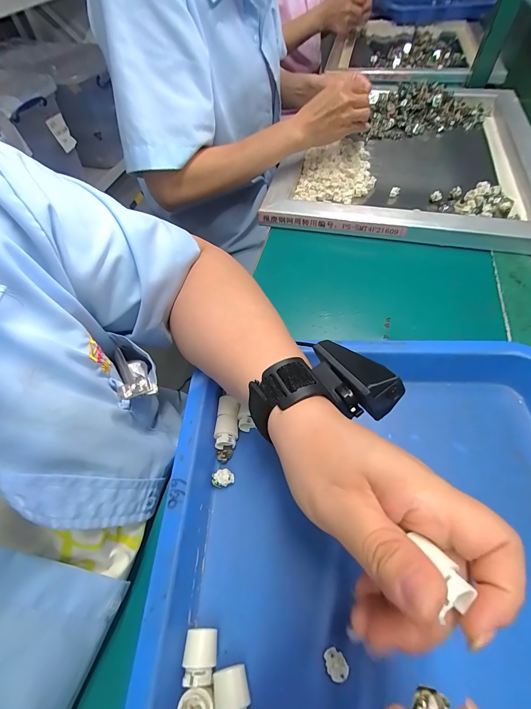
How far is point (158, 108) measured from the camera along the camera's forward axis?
1.312 feet

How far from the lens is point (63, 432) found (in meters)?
0.186

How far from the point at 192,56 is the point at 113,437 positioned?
474mm

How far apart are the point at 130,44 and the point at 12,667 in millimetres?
556

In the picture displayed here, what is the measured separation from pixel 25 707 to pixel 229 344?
0.713 ft

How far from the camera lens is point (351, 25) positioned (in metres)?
1.035

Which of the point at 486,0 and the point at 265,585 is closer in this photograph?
the point at 265,585

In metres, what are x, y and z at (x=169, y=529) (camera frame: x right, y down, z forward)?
(-0.069, 0.125, 0.229)

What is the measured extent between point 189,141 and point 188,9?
0.137 meters

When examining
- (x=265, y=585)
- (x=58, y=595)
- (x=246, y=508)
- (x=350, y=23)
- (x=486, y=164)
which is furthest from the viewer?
(x=350, y=23)

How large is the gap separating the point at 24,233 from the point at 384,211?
43.0 cm

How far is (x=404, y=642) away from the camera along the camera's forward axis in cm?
13.1

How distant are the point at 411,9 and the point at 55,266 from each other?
163.5 centimetres

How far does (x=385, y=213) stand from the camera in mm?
451

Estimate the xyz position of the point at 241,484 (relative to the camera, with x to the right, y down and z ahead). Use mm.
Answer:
(-21, 112, 275)

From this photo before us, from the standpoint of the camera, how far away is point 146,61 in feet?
1.251

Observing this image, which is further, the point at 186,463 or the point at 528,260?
the point at 528,260

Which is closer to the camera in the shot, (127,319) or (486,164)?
(127,319)

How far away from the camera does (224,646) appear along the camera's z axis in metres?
0.217

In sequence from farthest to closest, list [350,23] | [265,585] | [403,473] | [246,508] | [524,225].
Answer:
[350,23], [524,225], [246,508], [265,585], [403,473]

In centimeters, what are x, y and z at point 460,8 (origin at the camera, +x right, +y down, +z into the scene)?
(67.4, -119.7, 110.4)

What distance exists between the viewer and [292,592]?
232 millimetres

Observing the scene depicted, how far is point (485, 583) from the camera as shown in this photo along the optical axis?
12.5cm
